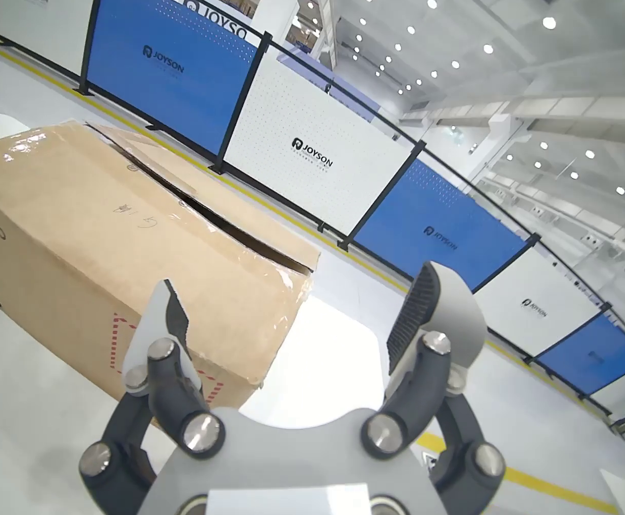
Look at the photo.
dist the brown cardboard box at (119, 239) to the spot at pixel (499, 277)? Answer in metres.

3.166

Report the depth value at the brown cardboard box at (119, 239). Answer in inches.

7.7

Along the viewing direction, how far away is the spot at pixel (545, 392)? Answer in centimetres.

263.8

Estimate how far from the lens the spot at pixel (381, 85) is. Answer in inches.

304.5

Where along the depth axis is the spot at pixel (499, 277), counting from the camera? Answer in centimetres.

255.6

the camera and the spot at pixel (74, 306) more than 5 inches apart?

yes

